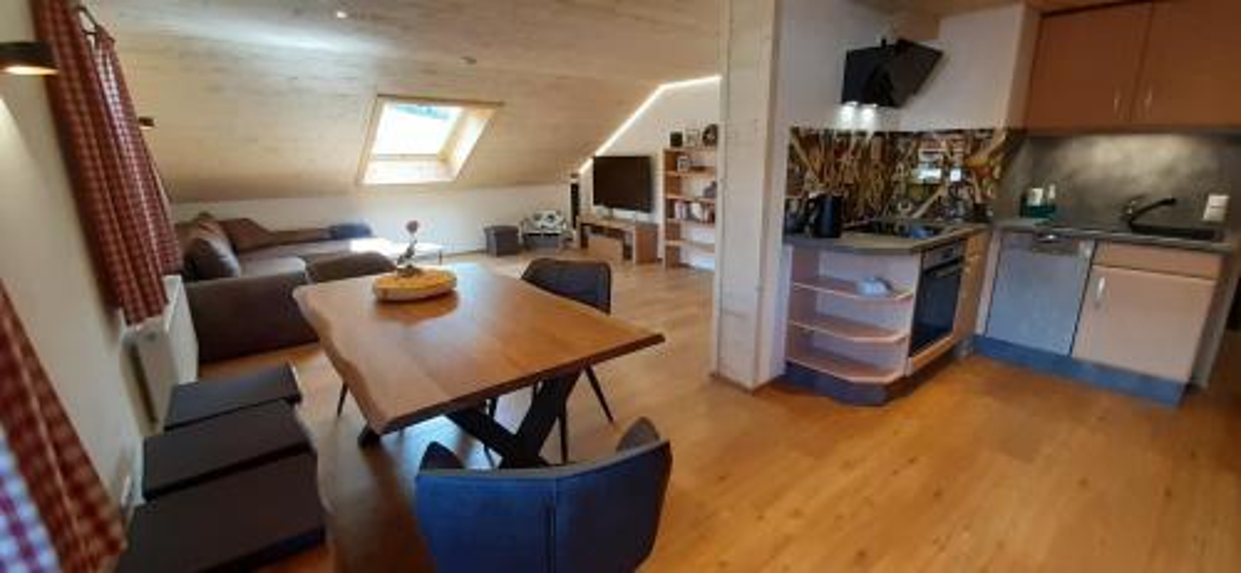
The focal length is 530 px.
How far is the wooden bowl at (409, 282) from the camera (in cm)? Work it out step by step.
Edge pixels: (373, 291), (456, 277)
Physical size ~ 35.8 cm
Size in the image = sqrt((456 - 373)**2 + (291 - 277)**2) = 84 px
Depth = focal length * physical size / size in the image = 530 * 35.8 / 84 = 225.9 cm
